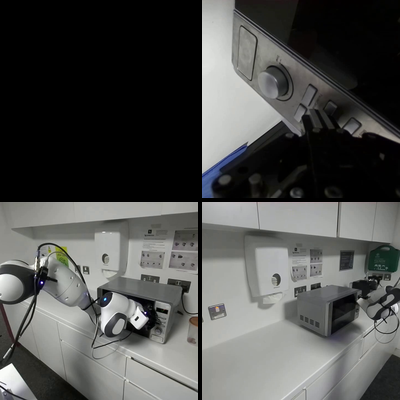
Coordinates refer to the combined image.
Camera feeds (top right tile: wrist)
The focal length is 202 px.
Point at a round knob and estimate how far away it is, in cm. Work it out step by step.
Pixel: (272, 82)
Opposite edges: (265, 69), (280, 96)
Apparent span = sqrt((280 - 265)**2 + (96 - 69)**2) = 31 px
Actual span ~ 3.0 cm
Distance = focal length * actual span / apparent span = 202 * 3.0 / 31 = 19.5 cm
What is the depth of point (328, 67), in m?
0.154
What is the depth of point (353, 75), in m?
0.143
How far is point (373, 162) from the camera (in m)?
0.095
